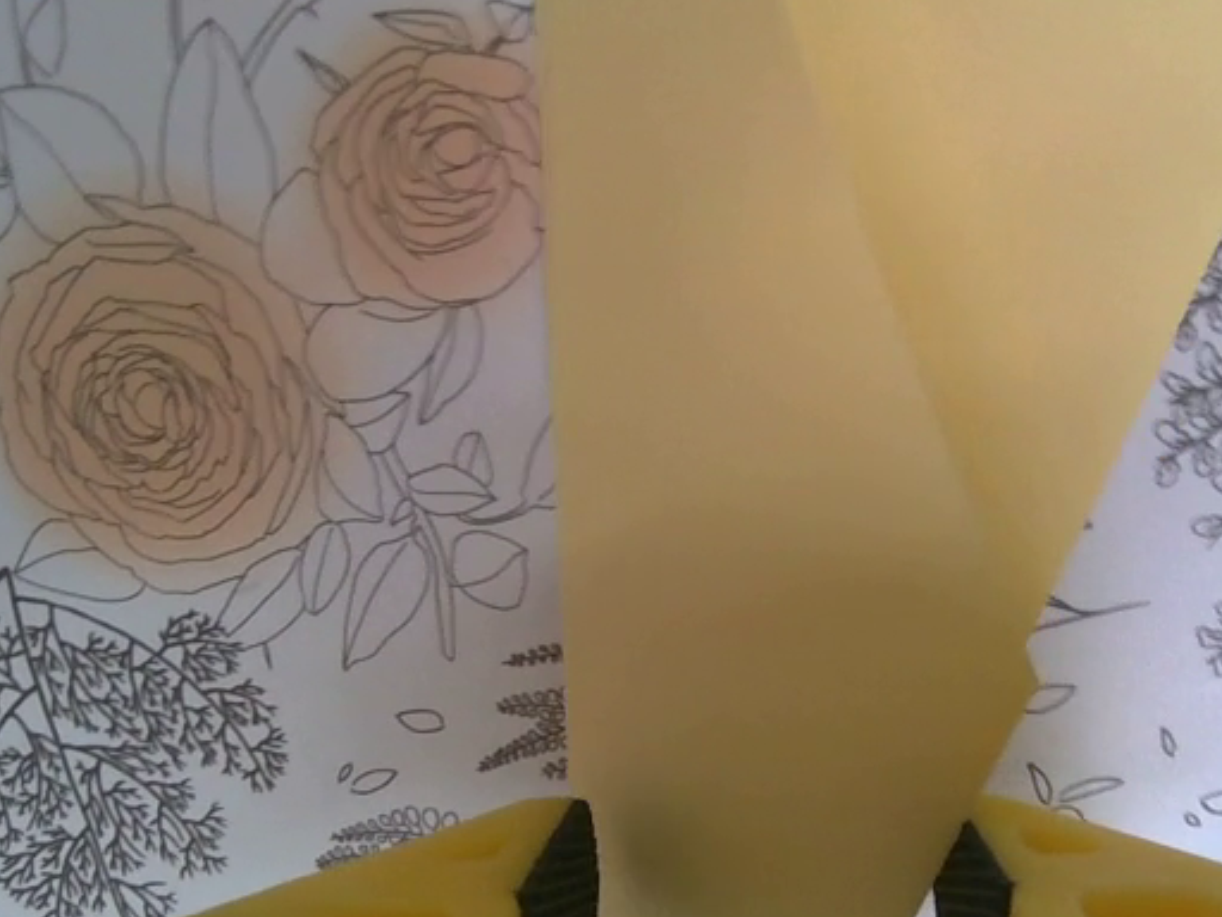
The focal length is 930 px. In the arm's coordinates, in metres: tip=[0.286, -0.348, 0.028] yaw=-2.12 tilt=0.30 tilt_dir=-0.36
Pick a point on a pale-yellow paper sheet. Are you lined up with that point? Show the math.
Pale-yellow paper sheet: pixel (896, 182)
Where the gripper would land: (768, 813)
Error right in the picture ≈ 0.012 m
Error up in the picture ≈ 0.064 m
Picture right, in the arm's axes = (cos(yaw), sin(yaw)) = (cos(-2.12), sin(-2.12)) = (-0.522, -0.853)
Picture up, in the arm's axes = (-sin(yaw), cos(yaw)) = (0.853, -0.522)
Move = error right × picture right + error up × picture up = 0.012 × (-0.522, -0.853) + 0.064 × (0.853, -0.522) = (0.048, -0.044) m
New position = tip + move = (0.286, -0.348) + (0.048, -0.044) = (0.334, -0.392) m
Length of the move = √(0.048² + (-0.044)²) = 0.065 m
Lined up (within 0.02 m)? 0.065 ≥ 0.02, so no
